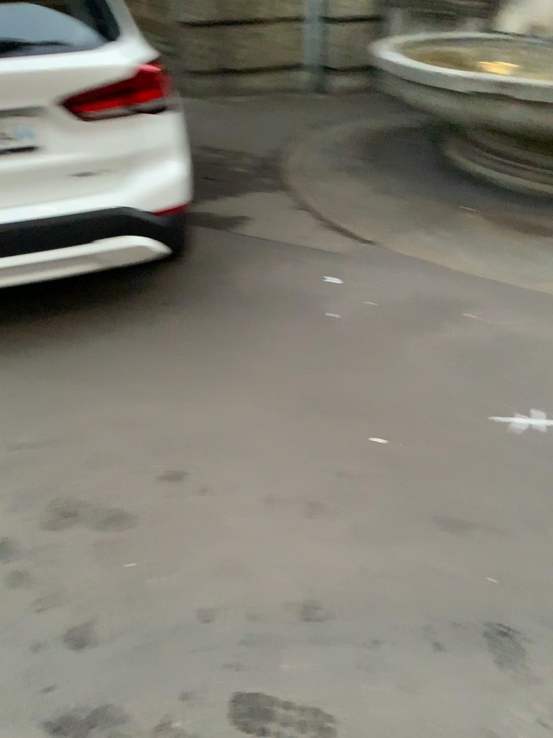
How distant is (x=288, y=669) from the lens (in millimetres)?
1384

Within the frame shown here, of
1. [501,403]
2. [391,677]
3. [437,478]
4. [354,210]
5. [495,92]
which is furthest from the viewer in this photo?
[354,210]

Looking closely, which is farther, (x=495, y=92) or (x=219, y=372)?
(x=495, y=92)

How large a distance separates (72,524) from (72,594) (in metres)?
0.24

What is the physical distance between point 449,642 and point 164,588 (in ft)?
2.34

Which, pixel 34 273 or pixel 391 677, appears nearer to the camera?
pixel 391 677

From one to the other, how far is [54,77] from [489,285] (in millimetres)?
2137

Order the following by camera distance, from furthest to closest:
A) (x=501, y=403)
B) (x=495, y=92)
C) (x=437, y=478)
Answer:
(x=495, y=92) > (x=501, y=403) > (x=437, y=478)

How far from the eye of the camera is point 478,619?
4.86 feet

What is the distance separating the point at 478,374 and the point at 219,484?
1.13m

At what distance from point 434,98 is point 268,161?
5.45ft

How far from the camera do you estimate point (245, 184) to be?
14.7 ft

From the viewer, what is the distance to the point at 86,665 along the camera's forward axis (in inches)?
54.9

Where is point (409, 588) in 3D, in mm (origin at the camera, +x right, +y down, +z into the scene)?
(343, 583, 1561)

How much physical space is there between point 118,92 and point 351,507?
1.80 metres

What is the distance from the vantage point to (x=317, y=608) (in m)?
1.51

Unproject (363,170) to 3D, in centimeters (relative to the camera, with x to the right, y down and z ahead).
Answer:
(67, -146, 466)

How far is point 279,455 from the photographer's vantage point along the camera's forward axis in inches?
78.5

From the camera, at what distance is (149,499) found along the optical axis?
1.84 metres

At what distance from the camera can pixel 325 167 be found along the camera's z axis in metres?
4.76

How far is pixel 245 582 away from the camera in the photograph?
1.58 m

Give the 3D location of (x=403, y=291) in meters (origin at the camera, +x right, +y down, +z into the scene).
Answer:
(0.63, -0.34, 2.99)

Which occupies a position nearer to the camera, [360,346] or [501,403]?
[501,403]
